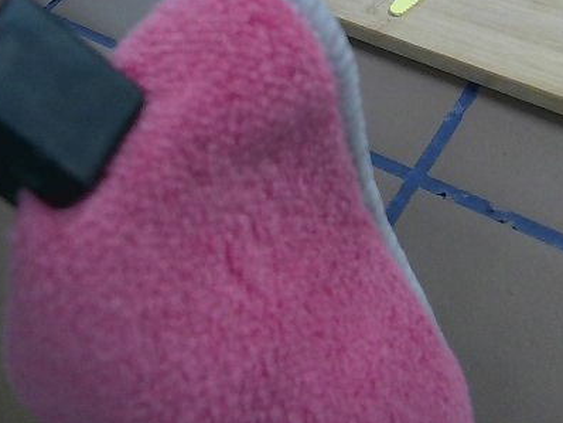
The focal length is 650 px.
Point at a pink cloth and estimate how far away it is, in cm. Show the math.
Pixel: (178, 319)
Edge pixels: (7, 353), (362, 201)
Size in pixels = √((362 - 7)² + (353 - 201)²) = 386 px
Actual size ≈ 8.0 cm
Depth = focal length × actual size / size in pixels = 650 × 8.0 / 386 = 13.5 cm
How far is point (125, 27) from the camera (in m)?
0.594
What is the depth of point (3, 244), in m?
0.473
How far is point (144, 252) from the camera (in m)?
0.120
